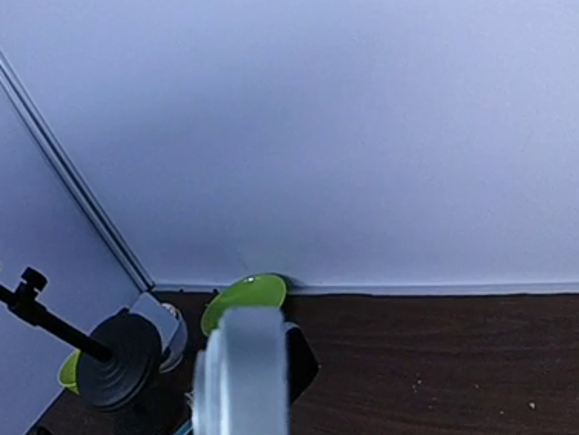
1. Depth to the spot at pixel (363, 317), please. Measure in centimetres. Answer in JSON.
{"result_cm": 69.7}
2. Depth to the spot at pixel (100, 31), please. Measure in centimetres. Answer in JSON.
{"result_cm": 71.7}
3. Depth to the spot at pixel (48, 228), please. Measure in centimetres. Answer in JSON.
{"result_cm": 93.7}
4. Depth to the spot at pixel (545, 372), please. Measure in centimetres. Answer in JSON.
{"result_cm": 48.7}
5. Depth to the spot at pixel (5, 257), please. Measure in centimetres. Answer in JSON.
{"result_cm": 85.6}
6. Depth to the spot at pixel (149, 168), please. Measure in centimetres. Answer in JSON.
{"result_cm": 85.6}
